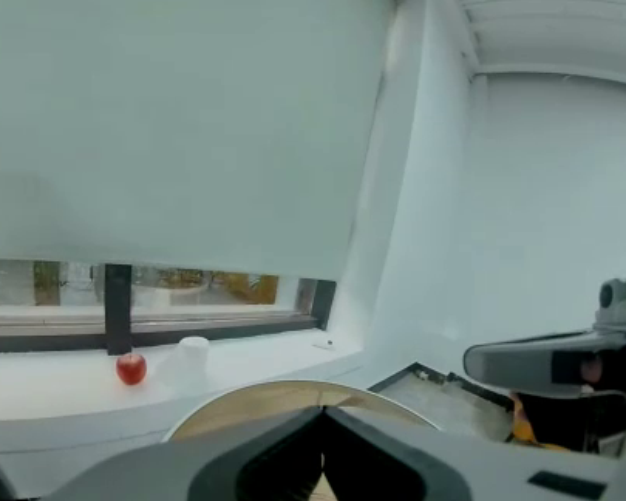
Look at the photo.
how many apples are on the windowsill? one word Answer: One
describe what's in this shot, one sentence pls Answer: A gripper's dark fingers sit in front of a round wooden surface, with a red fruit and a white cup-like object on a white windowsill under a mostly lowered blind.
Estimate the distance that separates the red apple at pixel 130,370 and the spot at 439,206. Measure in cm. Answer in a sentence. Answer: The vector from the red apple at pixel 130,370 to the spot at 439,206 has a length of 163.3 centimetres.
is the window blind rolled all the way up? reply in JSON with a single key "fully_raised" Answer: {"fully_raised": false}
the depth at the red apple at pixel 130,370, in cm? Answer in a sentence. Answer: The estimated depth of the red apple at pixel 130,370 from the camera is 42.3 centimetres.
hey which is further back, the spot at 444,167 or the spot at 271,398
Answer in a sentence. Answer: Out of the spot at 444,167 and the spot at 271,398, the one further from the camera is the spot at 444,167.
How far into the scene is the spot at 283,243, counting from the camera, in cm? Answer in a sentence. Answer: The estimated depth of the spot at 283,243 from the camera is 83.1 centimetres.
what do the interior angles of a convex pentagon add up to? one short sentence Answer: They add up to 540 degrees.
